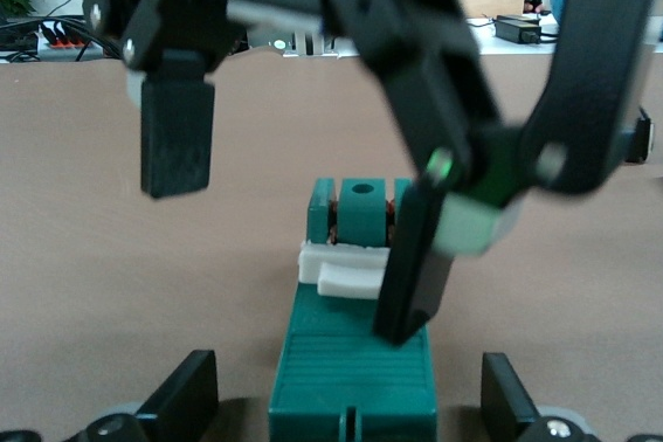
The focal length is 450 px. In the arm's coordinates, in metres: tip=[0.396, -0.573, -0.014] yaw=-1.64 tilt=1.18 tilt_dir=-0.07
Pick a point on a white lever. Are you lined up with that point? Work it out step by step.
White lever: at (342, 269)
Spot straight below the gripper: (349, 377)
Offset right in the image ≈ 0.000 m
Offset up in the image ≈ -0.004 m
Image right, in the arm's axes = (cos(yaw), sin(yaw)) = (cos(-1.64), sin(-1.64)) = (-0.069, -0.998)
Image up, in the arm's axes = (-sin(yaw), cos(yaw)) = (0.998, -0.069)
Move = offset right * image right + offset up * image up = 0.000 * (-0.069, -0.998) + (-0.004) * (0.998, -0.069) = (-0.004, 0.000) m
Target = tip + move = (0.396, -0.573) + (-0.004, 0.000) = (0.392, -0.573) m
Length of the move = sqrt((-0.004)^2 + 0.000^2) = 0.004 m
Lined up (within 0.02 m)? 0.004 < 0.02, so yes
